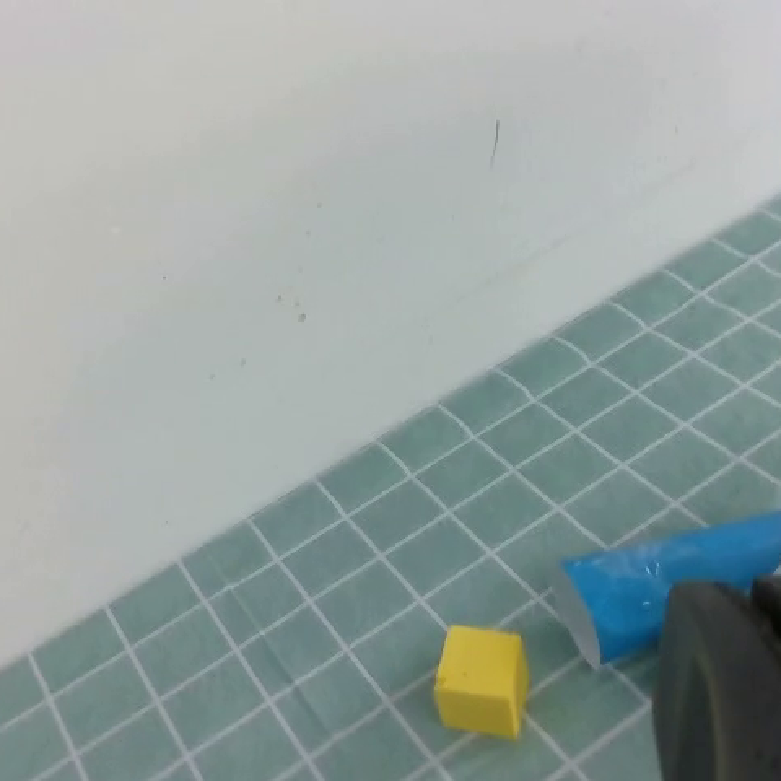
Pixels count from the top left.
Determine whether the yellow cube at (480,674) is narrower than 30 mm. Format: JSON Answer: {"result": false}
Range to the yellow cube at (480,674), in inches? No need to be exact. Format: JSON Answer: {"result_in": 18}
